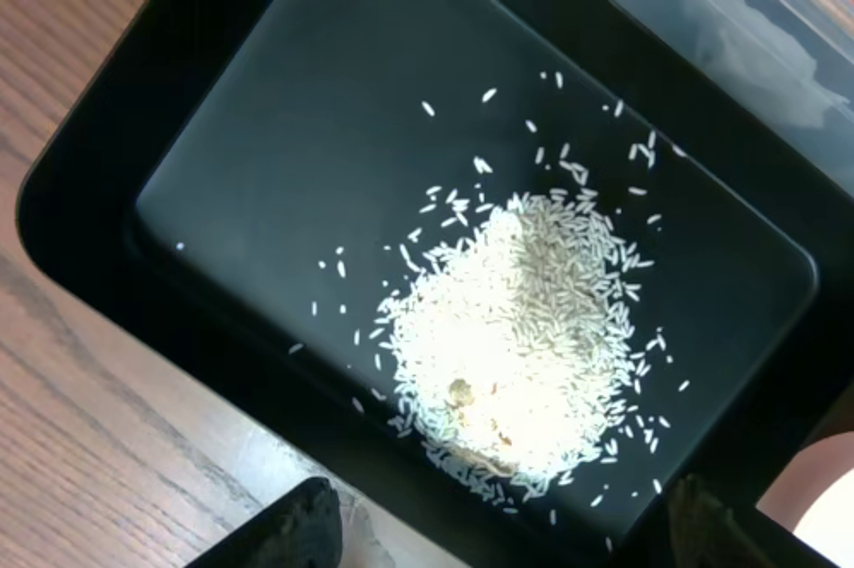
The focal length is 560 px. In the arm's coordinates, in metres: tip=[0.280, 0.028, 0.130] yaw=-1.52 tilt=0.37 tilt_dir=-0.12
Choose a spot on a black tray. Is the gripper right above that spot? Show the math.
Black tray: at (267, 178)
Going straight down, the gripper lands at: (478, 362)
Offset right in the picture ≈ -0.084 m
Offset up in the picture ≈ 0.074 m
Picture right, in the arm's axes = (cos(yaw), sin(yaw)) = (cos(-1.52), sin(-1.52)) = (0.051, -0.999)
Picture up, in the arm's axes = (-sin(yaw), cos(yaw)) = (0.999, 0.051)
Move = offset right * picture right + offset up * picture up = -0.084 * (0.051, -0.999) + 0.074 * (0.999, 0.051) = (0.070, 0.088) m
Target = tip + move = (0.280, 0.028) + (0.070, 0.088) = (0.350, 0.116) m
Length of the move = sqrt(0.070^2 + 0.088^2) = 0.112 m
Lined up (within 0.02 m)? 0.112 >= 0.02, so no
